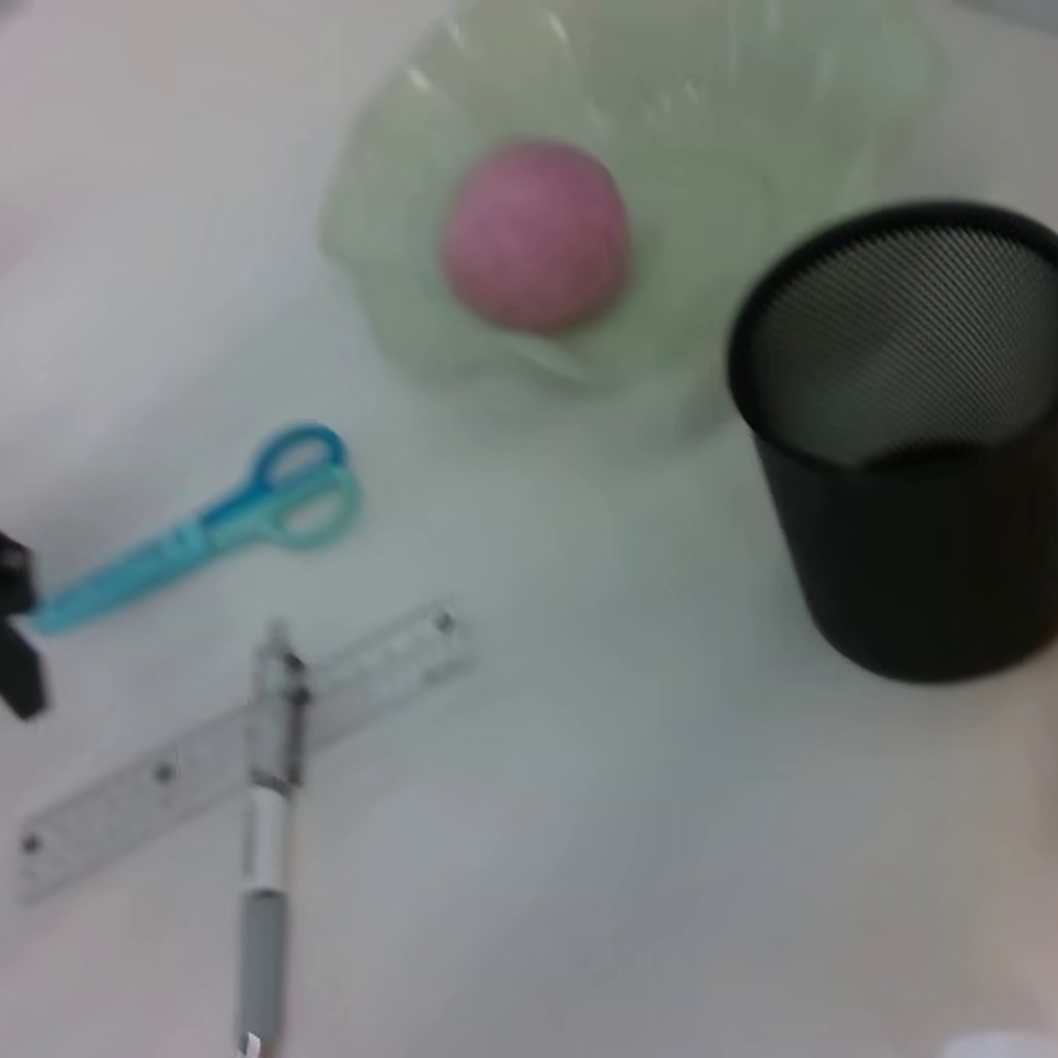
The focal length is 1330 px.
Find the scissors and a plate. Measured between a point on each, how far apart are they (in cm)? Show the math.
Scissors: at (203, 530), depth ≈ 46.3 cm
Plate: at (774, 87), depth ≈ 50.1 cm
Difference across the image ≈ 26.1 cm
Depth difference = 50.1 - 46.3 = 3.8 cm
Distance = √(difference across the image² + depth difference²) = √(26.1² + 3.8²) = 26.4 cm
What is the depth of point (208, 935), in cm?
38.1
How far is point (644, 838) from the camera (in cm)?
36.0
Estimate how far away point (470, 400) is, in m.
0.474
